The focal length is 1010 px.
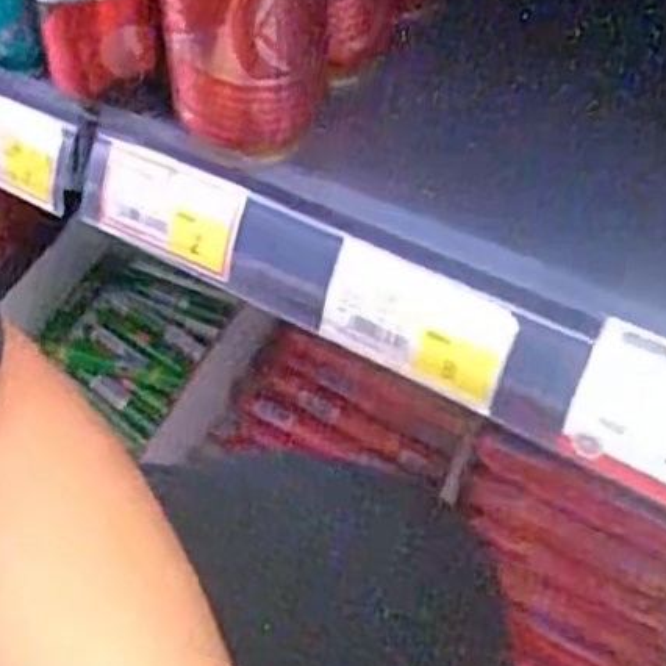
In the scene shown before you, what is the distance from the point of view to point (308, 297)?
0.40 meters

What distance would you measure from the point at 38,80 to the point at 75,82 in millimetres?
21

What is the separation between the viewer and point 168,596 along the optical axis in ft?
1.11

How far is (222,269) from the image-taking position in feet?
1.35

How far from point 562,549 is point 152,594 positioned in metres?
0.41

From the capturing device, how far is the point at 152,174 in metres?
0.42

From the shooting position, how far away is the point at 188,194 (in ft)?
1.35

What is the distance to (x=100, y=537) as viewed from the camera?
350 mm

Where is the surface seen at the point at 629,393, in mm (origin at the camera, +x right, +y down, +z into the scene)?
(94, 19, 343)

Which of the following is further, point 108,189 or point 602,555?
point 602,555

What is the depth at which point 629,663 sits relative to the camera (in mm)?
663

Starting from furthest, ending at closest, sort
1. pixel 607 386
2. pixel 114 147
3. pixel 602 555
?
1. pixel 602 555
2. pixel 114 147
3. pixel 607 386

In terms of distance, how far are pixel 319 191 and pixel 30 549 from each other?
0.17 metres

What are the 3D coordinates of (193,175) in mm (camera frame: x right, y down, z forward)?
(-57, -64, 407)

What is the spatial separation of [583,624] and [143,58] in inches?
18.73

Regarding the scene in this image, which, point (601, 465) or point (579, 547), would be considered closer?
point (601, 465)

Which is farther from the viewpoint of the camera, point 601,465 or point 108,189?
point 108,189

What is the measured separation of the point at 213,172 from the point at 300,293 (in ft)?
0.20

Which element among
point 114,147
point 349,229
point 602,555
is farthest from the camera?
point 602,555

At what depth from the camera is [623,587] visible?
0.67m

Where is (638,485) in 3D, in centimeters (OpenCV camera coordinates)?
(9.8, 4.9, 35.0)

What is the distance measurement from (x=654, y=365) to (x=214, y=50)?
7.28 inches

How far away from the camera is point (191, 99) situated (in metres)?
0.39
